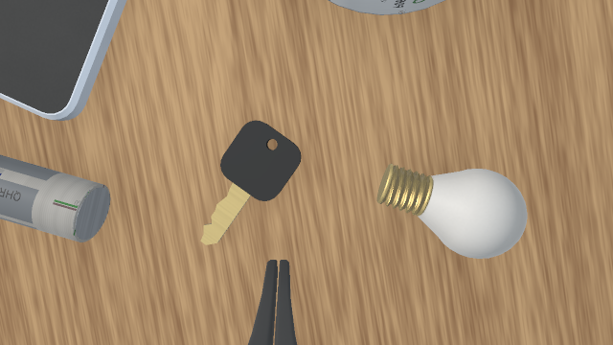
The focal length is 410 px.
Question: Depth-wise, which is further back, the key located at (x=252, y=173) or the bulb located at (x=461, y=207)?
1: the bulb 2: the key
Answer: 2

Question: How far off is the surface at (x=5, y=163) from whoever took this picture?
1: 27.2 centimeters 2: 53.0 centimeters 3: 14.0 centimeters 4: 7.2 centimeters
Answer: 3

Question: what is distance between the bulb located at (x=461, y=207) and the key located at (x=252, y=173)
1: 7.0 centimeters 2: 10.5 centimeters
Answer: 1

